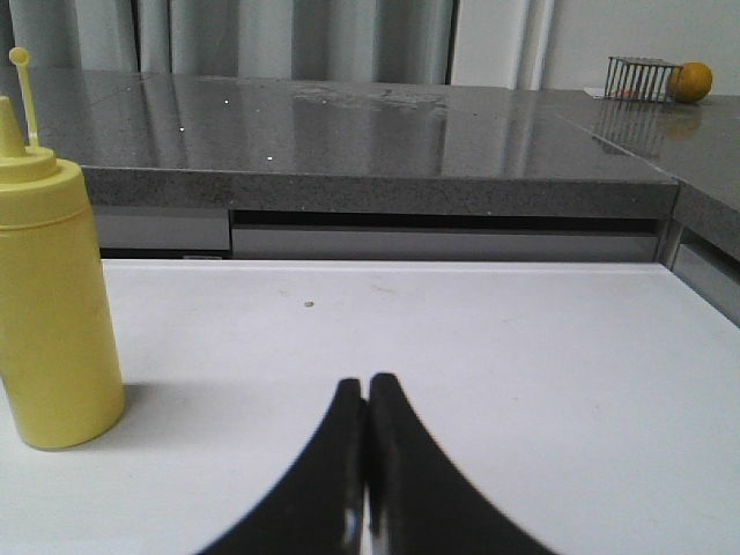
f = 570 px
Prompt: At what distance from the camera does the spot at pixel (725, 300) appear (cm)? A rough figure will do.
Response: 53

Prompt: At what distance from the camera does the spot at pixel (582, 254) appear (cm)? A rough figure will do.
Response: 62

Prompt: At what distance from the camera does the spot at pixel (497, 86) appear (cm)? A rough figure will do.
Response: 112

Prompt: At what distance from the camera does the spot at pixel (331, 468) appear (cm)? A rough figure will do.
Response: 8

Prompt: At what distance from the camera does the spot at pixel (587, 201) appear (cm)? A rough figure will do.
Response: 57

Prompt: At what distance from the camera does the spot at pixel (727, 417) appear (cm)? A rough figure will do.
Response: 39

